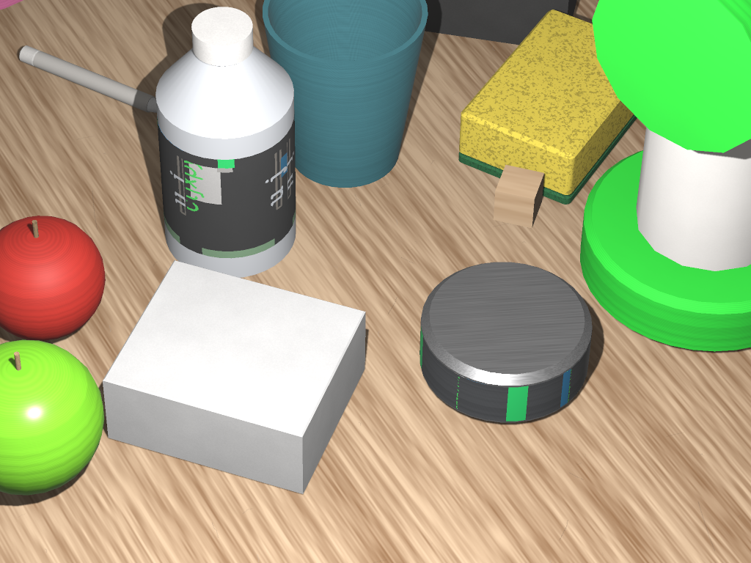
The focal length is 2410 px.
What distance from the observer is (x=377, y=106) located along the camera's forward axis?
4.143 ft

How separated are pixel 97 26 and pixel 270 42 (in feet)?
0.60

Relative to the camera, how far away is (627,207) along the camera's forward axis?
1.25 m

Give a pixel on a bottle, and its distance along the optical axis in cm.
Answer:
(227, 150), 119.6 cm

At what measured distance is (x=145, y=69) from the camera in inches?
54.22

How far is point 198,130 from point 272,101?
0.04 metres

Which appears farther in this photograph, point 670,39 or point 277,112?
point 277,112

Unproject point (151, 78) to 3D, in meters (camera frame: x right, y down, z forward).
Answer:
(-0.127, -0.116, 1.372)

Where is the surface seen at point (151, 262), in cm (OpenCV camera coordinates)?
(-11.8, -1.0, 126.8)

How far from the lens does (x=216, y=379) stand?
115.2 centimetres

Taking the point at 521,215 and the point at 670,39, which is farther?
the point at 521,215

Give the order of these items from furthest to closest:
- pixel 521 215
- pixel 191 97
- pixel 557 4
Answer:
pixel 557 4 > pixel 521 215 > pixel 191 97

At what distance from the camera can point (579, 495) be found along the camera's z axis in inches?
45.70

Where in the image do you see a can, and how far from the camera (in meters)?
(504, 341), 1.183 meters

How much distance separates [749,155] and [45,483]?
371mm

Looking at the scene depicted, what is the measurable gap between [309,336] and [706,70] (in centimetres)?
23.1

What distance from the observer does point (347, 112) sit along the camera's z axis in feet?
4.14

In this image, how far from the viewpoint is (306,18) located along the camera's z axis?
4.274 feet

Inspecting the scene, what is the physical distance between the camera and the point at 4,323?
47.37 inches
